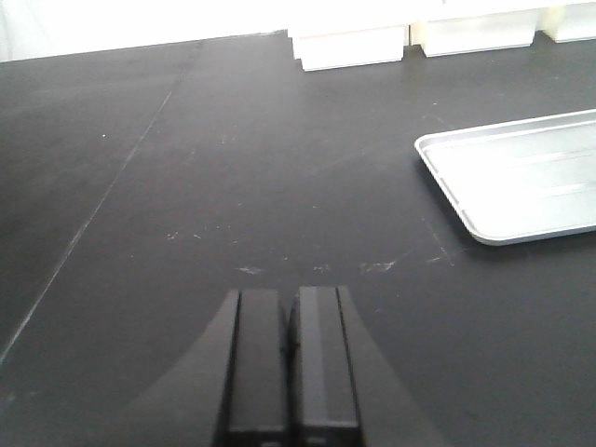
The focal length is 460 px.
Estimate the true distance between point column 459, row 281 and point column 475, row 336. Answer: 4.1 centimeters
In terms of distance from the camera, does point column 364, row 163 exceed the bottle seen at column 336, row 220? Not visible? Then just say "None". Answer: None
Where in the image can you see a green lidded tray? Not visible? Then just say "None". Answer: None
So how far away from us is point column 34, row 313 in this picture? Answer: 31.3 centimeters
